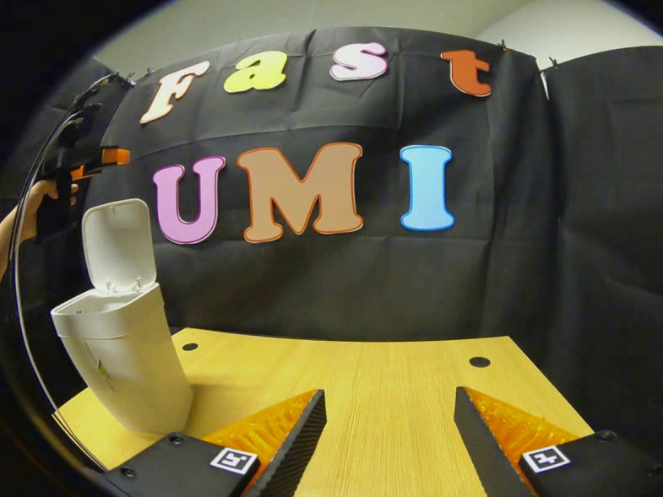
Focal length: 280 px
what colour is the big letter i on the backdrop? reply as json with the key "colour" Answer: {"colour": "light blue"}
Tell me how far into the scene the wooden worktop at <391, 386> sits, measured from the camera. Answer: 20.0 in
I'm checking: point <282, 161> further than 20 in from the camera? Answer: Yes
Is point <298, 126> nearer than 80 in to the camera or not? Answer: Yes
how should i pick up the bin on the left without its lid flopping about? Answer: close the lid, then grip the body
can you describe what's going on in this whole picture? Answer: a gripper with two jaws is facing a wooden table, with a bin with its lid up on the left. behind it is a black cloth backdrop with colourful letters spelling "fast umi". someone's hand is at the far left edge, holding a black and orange device.
